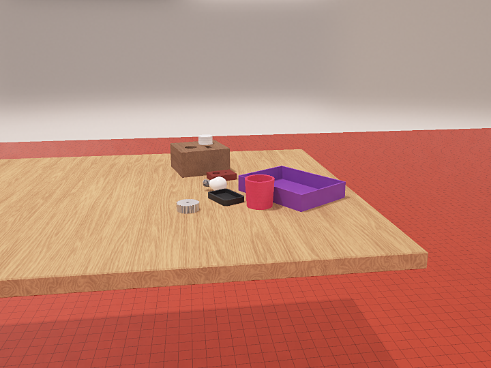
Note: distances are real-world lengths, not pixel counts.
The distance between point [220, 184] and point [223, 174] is 4 inches.
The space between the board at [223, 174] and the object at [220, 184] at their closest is 2 inches.
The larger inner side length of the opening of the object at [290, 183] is 7 inches.
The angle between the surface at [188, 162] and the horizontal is 90°.
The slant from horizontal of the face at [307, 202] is 90°.
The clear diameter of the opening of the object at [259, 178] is 2 inches.
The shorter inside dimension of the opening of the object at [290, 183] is 5 inches.
